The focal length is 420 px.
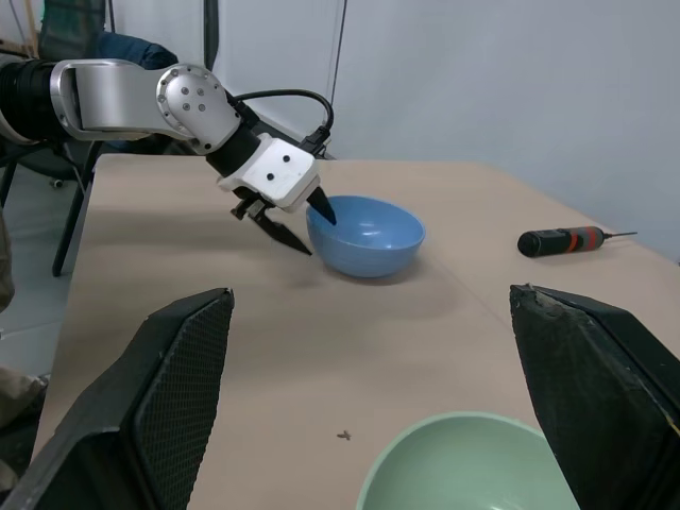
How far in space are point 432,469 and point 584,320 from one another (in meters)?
0.19

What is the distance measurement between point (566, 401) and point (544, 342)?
12 mm

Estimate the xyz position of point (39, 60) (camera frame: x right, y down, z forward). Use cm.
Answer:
(-23.8, -15.9, 33.4)

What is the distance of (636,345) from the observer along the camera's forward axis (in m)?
0.07

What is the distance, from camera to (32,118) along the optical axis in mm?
331

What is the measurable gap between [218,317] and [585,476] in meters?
0.08

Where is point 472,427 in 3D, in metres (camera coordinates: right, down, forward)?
(0.075, 0.093, 0.224)

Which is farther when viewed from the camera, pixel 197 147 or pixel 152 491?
pixel 197 147

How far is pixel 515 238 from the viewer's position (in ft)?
2.01

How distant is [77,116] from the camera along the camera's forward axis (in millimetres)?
327

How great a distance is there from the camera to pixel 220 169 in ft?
1.23

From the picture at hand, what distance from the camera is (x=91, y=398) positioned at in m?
0.06

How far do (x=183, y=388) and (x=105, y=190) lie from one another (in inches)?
22.40

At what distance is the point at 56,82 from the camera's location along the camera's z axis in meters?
0.31

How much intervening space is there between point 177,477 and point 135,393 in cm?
1.9

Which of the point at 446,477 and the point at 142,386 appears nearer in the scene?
the point at 142,386

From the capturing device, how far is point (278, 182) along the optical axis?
351 mm

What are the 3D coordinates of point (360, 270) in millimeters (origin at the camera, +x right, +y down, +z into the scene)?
(27, 15, 421)

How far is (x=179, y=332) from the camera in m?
0.07

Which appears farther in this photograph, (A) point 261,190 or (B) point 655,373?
(A) point 261,190

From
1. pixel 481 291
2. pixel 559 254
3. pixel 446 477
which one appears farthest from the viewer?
pixel 559 254

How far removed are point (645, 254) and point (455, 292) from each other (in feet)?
1.29

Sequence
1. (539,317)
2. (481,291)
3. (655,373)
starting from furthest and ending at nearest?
(481,291), (539,317), (655,373)
